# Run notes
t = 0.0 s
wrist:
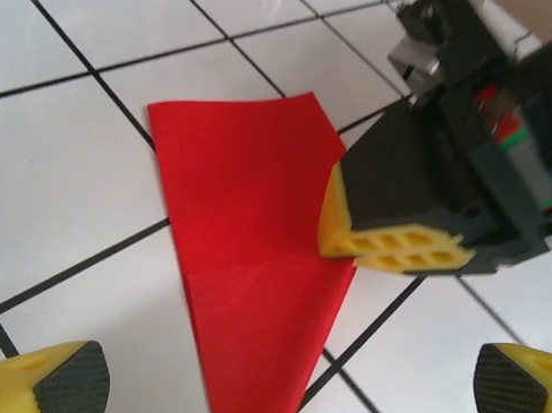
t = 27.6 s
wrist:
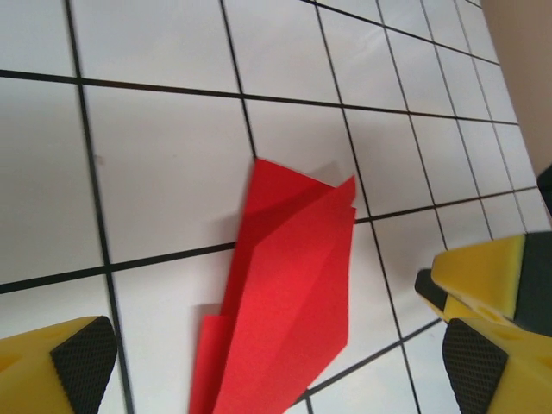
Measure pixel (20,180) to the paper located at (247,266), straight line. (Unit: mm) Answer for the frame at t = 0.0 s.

108 mm

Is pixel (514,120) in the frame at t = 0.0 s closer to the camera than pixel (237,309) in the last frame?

Yes

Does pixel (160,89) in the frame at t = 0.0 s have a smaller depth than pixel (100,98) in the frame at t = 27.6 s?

No

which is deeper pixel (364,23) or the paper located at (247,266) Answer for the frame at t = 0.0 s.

Pixel (364,23)

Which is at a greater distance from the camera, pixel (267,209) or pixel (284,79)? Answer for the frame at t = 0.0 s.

Pixel (284,79)

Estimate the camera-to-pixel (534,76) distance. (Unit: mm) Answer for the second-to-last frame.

140 mm

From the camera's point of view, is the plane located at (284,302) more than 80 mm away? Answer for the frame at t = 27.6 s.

Yes

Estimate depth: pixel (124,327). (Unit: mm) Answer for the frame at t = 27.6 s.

165 mm

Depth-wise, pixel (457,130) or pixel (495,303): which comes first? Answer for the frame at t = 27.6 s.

Pixel (495,303)

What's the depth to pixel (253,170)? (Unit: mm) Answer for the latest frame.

227 mm

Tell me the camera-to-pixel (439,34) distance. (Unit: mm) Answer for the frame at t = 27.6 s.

438 mm

